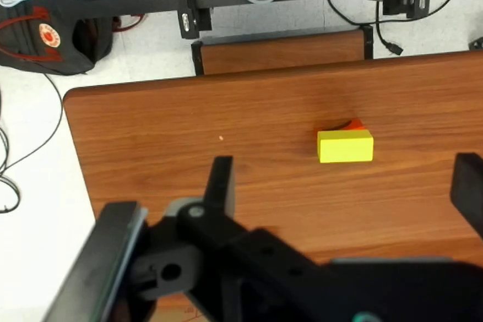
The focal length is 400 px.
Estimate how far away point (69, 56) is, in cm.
108.5
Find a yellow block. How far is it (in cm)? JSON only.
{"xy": [346, 147], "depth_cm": 46.3}
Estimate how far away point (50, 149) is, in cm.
135.7
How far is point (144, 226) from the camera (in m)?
0.109
